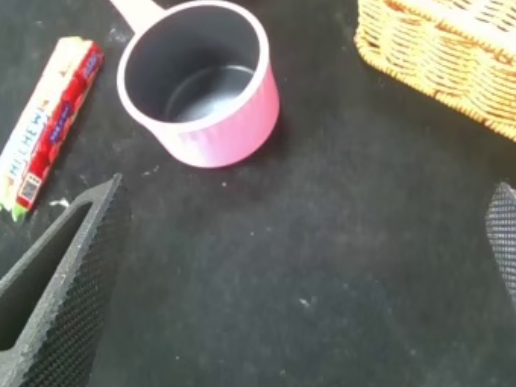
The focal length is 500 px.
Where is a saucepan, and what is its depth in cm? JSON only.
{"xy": [195, 79], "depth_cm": 33.0}
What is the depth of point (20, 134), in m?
0.327
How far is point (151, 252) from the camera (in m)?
0.299
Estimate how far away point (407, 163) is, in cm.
28.3
